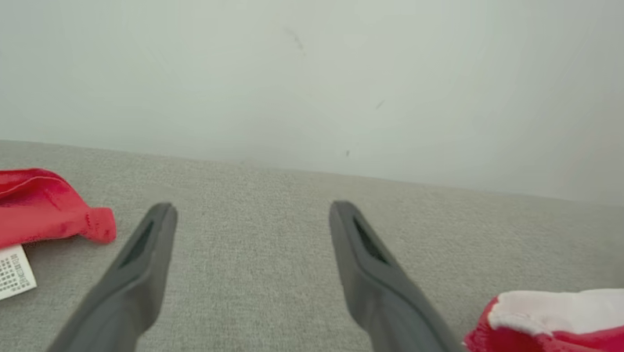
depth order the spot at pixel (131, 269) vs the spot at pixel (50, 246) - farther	The spot at pixel (50, 246)
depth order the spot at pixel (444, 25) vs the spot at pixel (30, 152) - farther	The spot at pixel (444, 25)
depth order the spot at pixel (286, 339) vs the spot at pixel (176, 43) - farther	The spot at pixel (176, 43)
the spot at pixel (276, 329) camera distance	0.21m
